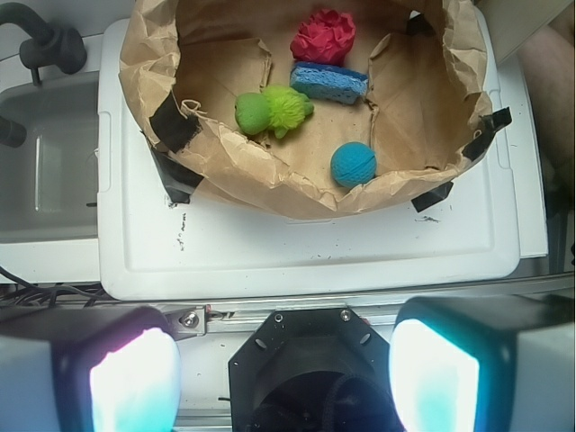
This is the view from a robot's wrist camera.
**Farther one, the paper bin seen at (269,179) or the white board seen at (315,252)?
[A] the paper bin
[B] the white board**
B

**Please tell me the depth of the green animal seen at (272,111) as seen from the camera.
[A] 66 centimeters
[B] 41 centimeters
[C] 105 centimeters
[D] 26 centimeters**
D

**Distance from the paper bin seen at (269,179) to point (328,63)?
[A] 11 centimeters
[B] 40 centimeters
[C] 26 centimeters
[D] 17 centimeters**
D

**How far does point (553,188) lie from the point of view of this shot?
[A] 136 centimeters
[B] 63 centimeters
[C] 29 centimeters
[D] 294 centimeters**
C

